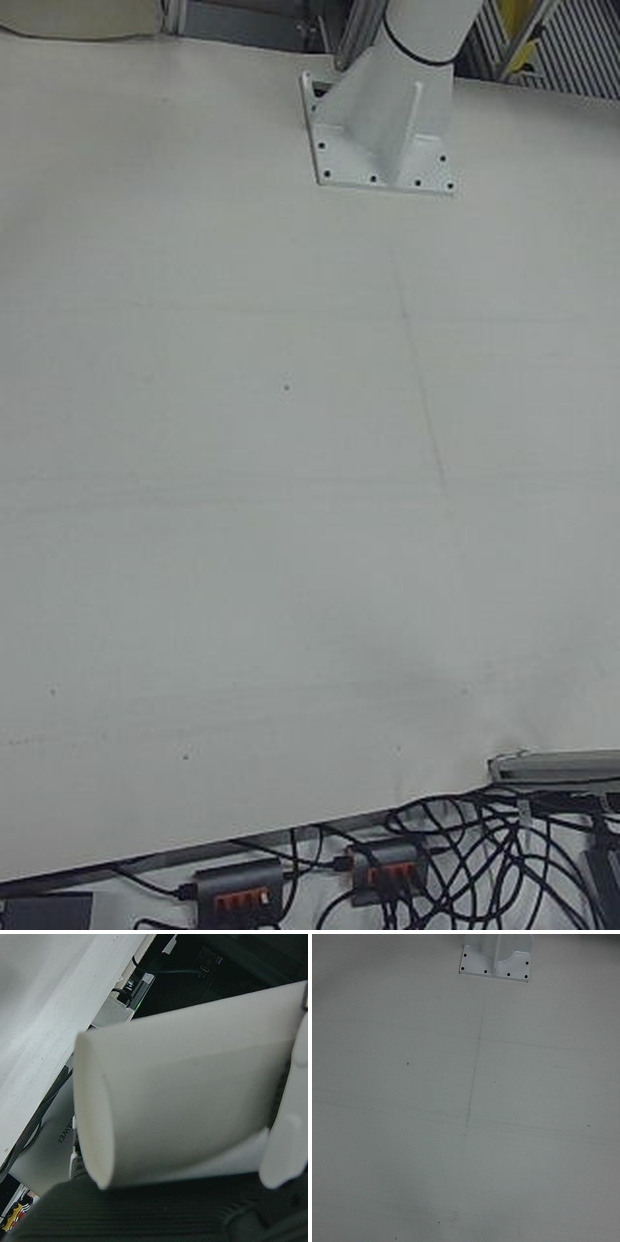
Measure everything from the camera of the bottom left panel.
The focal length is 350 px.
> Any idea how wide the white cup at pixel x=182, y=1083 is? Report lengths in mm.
50
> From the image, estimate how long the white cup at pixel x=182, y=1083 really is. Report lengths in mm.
70
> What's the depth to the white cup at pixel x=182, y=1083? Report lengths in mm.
105
